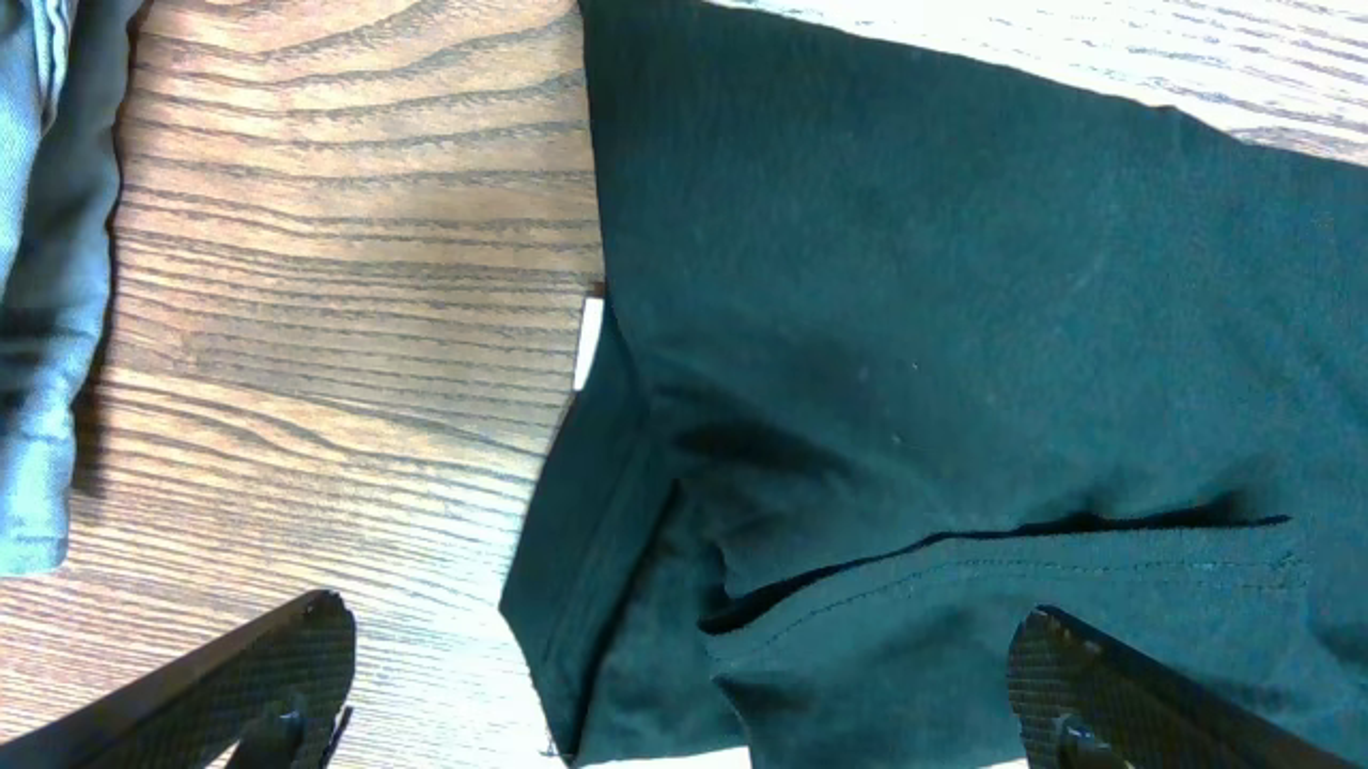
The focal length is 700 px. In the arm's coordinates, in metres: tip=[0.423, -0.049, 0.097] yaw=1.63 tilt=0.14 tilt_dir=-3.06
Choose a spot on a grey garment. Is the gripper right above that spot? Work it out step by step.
Grey garment: pixel (58, 169)
Where the gripper would land: (685, 401)
Offset right in the picture ≈ -0.150 m
Offset up in the picture ≈ 0.060 m
Picture right, in the arm's axes = (cos(yaw), sin(yaw)) = (cos(1.63), sin(1.63)) = (-0.059, 0.998)
Picture up, in the arm's axes = (-sin(yaw), cos(yaw)) = (-0.998, -0.059)
Move = offset right × picture right + offset up × picture up = -0.150 × (-0.059, 0.998) + 0.060 × (-0.998, -0.059) = (-0.051, -0.153) m
Target = tip + move = (0.423, -0.049) + (-0.051, -0.153) = (0.372, -0.202) m
Distance to move = √((-0.051)² + (-0.153)²) = 0.161 m
Lined up (within 0.02 m)? 0.161 ≥ 0.02, so no
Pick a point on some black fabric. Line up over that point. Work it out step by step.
Black fabric: pixel (975, 396)
Where the gripper would land: (685, 401)
Offset right in the picture ≈ 0.074 m
Offset up in the picture ≈ 0.005 m
Picture right, in the arm's axes = (cos(yaw), sin(yaw)) = (cos(1.63), sin(1.63)) = (-0.059, 0.998)
Picture up, in the arm's axes = (-sin(yaw), cos(yaw)) = (-0.998, -0.059)
Move = offset right × picture right + offset up × picture up = 0.074 × (-0.059, 0.998) + 0.005 × (-0.998, -0.059) = (-0.009, 0.074) m
Target = tip + move = (0.423, -0.049) + (-0.009, 0.074) = (0.414, 0.025) m
Distance to move = √((-0.009)² + 0.074²) = 0.075 m
Already lined up (within 0.02 m)? 0.075 ≥ 0.02, so no
